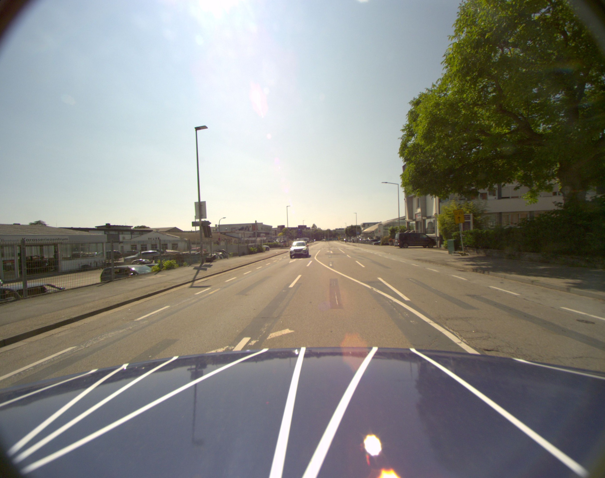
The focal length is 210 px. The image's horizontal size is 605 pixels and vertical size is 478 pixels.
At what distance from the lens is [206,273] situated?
37.6ft

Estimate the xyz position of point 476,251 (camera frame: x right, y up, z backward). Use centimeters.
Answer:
(1081, -64, -1329)

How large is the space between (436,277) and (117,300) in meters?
11.3

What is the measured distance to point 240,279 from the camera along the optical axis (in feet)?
32.3

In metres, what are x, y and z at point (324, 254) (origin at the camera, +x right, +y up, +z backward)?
(2.20, -1.35, -22.49)

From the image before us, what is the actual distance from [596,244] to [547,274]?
6.11 ft

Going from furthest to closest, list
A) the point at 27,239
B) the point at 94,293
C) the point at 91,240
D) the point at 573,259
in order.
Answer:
the point at 91,240 > the point at 27,239 > the point at 573,259 > the point at 94,293

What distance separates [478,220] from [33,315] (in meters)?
31.1

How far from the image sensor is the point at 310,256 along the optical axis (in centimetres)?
2085

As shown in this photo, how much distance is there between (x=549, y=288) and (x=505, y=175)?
6.82 m

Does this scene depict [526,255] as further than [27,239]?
No

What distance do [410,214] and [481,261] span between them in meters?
24.8

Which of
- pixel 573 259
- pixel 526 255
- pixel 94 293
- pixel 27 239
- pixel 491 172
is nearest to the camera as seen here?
pixel 94 293

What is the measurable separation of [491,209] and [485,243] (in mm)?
18584

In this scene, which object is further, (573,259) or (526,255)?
(526,255)

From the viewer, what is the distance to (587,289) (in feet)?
19.5

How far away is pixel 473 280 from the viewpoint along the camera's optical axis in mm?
8015

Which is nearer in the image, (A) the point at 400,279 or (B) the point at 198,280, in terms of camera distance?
(A) the point at 400,279

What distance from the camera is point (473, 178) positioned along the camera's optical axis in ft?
40.4

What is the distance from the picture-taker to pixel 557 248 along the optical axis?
865 cm

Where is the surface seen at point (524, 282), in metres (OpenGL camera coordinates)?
(7.24, -1.36, -6.96)

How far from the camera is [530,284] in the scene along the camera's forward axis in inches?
267

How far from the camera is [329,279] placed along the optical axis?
27.8 feet
